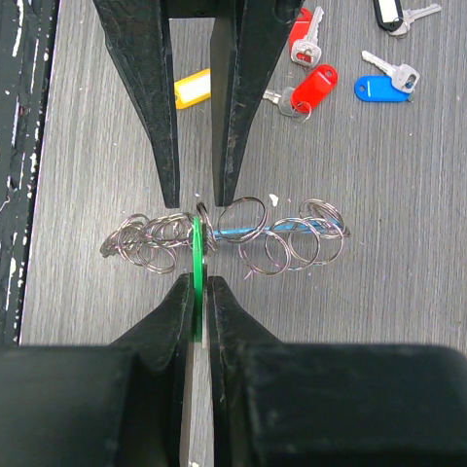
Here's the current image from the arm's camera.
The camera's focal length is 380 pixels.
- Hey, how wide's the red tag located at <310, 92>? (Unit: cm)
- The real width of the red tag located at <310, 92> is roughly 2.2 centimeters.
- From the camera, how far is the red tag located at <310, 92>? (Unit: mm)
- The red tag located at <310, 92> is at a depth of 314 millimeters.
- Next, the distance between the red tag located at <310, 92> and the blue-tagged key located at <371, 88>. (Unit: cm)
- In the real scene, the red tag located at <310, 92> and the blue-tagged key located at <371, 88> are separated by 5.3 centimeters, point to point.
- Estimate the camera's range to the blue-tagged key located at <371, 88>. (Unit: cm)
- The blue-tagged key located at <371, 88> sits 31.8 centimeters from the camera.
